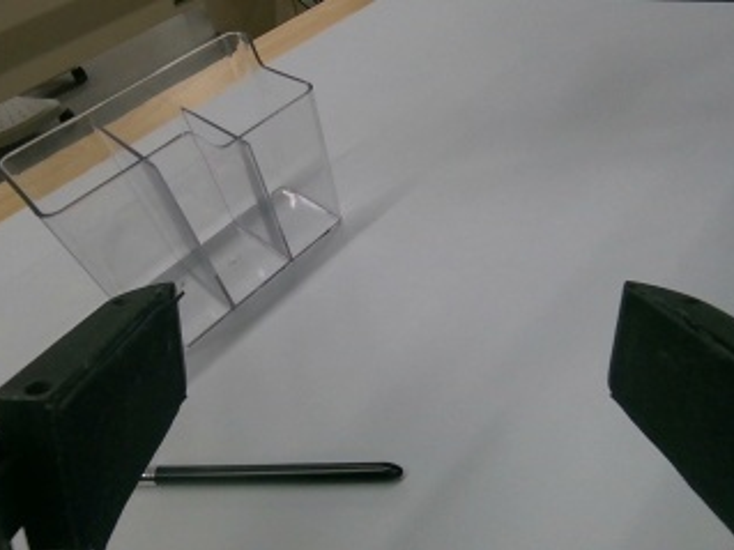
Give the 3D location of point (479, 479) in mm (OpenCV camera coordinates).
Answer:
(43, 78, 192)

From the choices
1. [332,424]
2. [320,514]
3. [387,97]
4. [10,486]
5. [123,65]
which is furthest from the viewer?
[123,65]

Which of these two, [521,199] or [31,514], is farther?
[521,199]

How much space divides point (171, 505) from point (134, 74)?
2047mm

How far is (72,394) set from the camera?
0.061m

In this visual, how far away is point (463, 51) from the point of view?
40.2 cm

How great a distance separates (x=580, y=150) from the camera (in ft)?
1.001

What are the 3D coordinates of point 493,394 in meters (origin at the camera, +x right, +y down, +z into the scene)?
(0.053, 0.051, 0.213)

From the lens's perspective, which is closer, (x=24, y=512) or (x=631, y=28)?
(x=24, y=512)

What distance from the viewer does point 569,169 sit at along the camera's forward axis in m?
0.297

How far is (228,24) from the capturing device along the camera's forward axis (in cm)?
193.6

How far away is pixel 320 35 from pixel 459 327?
0.342 metres

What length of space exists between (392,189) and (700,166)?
0.171 m

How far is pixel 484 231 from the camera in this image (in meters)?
0.274

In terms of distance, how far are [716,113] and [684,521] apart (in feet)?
0.818

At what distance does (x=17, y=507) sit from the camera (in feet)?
0.194

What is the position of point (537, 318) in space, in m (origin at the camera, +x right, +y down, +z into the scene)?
(0.078, 0.020, 0.234)

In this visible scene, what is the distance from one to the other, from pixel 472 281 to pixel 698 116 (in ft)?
0.621

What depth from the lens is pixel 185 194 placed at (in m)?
0.205

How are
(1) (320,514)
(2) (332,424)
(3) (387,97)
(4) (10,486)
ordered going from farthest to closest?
(3) (387,97), (2) (332,424), (1) (320,514), (4) (10,486)

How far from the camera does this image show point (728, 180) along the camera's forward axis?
0.896 ft

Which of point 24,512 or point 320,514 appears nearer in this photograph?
point 24,512

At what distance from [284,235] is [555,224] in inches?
5.69
